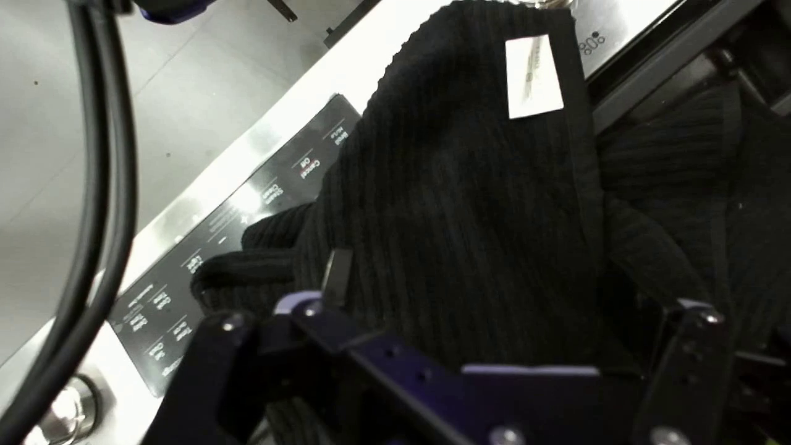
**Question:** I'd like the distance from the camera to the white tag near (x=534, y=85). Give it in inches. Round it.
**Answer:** 9 in

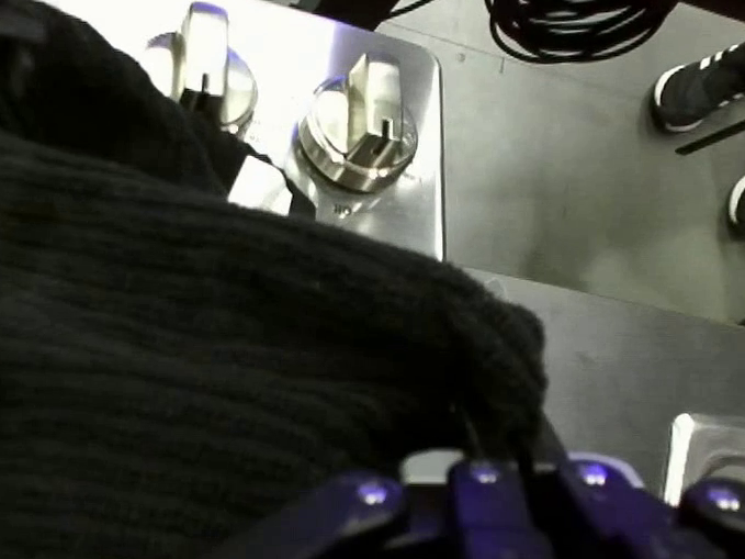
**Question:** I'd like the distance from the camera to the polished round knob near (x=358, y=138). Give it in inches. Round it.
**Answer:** 13 in

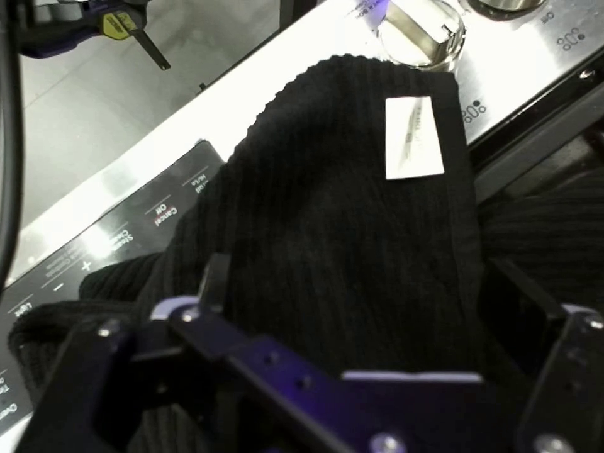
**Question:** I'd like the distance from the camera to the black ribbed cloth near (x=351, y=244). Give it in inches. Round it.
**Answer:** 8 in

